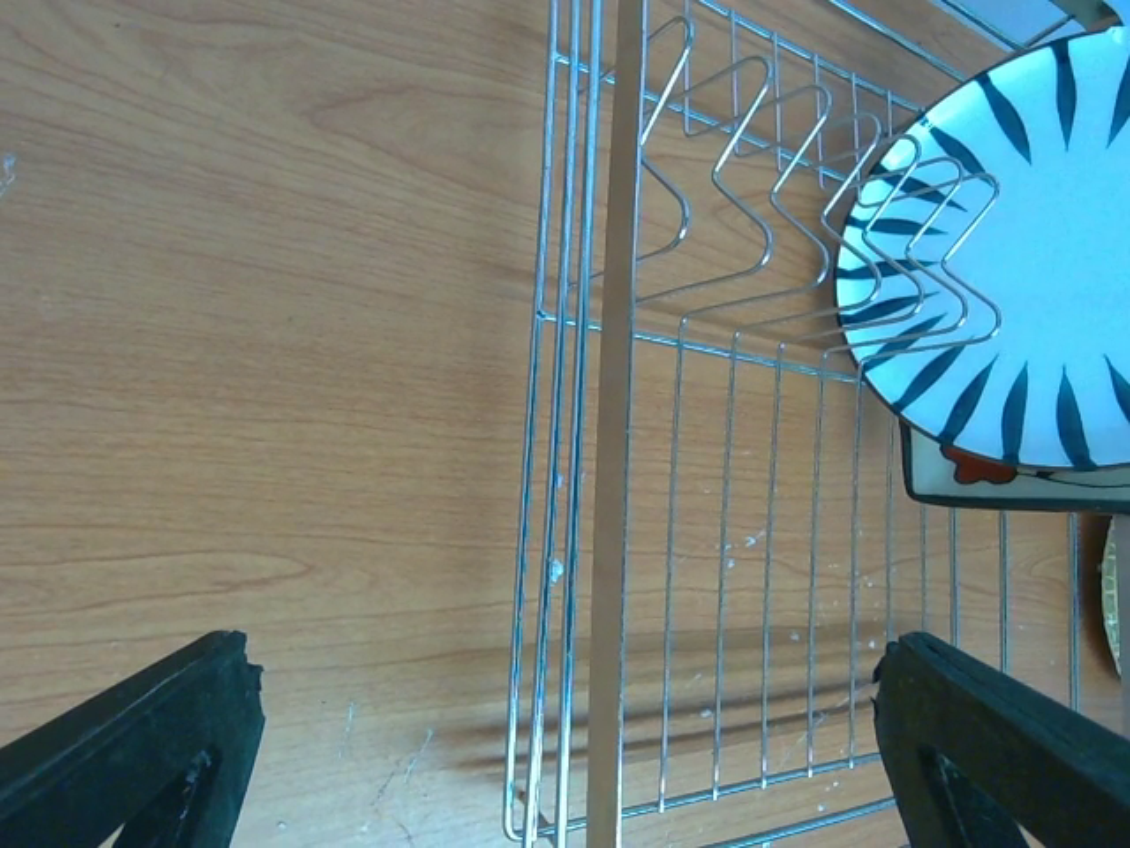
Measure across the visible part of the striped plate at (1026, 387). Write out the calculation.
True size ≈ 19.2 cm
Edges: (982, 73), (982, 456)
Apparent size = 456 - 73 = 383 px
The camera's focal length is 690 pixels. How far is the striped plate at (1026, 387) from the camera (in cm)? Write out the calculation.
Depth = focal length · true size / apparent size = 690 · 19.2 / 383 = 34.6 cm
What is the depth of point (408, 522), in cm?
26.2
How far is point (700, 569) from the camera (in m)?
0.332
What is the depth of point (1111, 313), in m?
0.305
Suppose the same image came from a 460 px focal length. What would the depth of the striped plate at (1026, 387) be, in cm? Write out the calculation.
Depth = focal length · true size / apparent size = 460 · 19.2 / 383 = 23.1 cm
